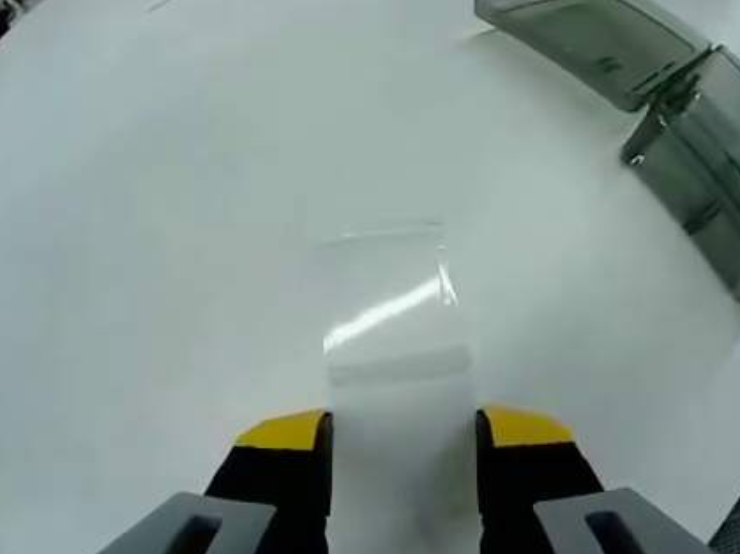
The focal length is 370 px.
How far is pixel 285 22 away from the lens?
0.685 ft

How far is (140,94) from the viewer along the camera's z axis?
0.197 meters

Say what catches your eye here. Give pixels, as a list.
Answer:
- clear divider (392, 306)

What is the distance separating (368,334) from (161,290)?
94 millimetres

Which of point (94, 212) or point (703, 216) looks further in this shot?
point (94, 212)

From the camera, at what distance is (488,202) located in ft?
0.498

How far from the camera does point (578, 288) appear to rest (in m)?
0.137

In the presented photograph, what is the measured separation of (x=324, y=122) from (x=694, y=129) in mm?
241

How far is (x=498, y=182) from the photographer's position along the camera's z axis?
15.5cm

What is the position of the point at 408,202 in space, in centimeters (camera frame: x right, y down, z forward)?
(1.6, -3.2, 15.4)

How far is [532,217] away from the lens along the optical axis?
0.487 ft

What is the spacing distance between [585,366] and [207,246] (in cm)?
16.6

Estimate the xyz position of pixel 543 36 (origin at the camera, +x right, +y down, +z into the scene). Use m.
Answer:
(0.091, -0.128, 0.153)

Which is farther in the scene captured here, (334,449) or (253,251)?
(253,251)

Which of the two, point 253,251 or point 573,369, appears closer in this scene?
point 573,369

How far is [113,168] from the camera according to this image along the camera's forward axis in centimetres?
17.5

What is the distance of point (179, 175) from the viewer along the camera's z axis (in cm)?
16.8

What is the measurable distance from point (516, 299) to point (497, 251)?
2.1cm
